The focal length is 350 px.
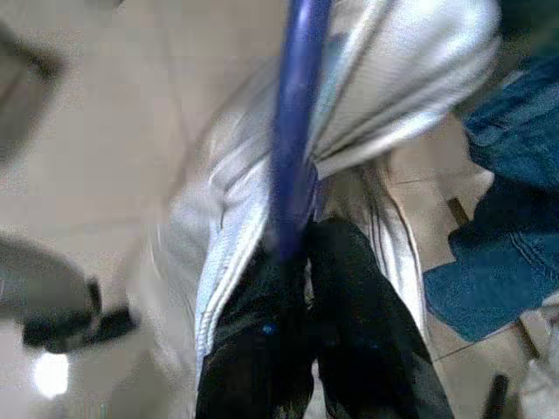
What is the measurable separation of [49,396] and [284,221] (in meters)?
0.745

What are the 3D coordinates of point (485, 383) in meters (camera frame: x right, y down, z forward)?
(0.521, 0.451, 0.881)

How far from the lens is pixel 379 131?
95 mm

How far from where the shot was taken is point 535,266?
0.356 metres

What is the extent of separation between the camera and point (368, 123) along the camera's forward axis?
0.306ft

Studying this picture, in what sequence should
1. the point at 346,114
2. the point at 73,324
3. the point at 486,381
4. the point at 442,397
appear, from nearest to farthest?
the point at 442,397, the point at 346,114, the point at 73,324, the point at 486,381

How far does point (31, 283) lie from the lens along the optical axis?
0.351 meters

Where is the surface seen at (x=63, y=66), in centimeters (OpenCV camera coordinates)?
(-57.5, -36.9, 94.3)

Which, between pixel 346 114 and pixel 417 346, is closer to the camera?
pixel 417 346

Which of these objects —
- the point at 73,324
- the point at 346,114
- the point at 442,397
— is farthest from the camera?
the point at 73,324

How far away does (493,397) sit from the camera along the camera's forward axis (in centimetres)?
87.2

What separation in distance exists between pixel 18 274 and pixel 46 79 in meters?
0.778

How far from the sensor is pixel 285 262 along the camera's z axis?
0.241 feet

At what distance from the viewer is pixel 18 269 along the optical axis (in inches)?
13.34

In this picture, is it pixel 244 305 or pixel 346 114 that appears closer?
pixel 244 305

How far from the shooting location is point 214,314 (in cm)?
7.7

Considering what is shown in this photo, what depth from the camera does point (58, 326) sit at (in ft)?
1.367

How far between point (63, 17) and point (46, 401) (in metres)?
1.006

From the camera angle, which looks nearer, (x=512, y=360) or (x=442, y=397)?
(x=442, y=397)

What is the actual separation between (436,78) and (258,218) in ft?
0.185

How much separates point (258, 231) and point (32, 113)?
1.014 meters

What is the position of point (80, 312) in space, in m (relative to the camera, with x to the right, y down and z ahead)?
(-0.245, 0.135, 0.436)

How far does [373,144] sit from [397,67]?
21 millimetres
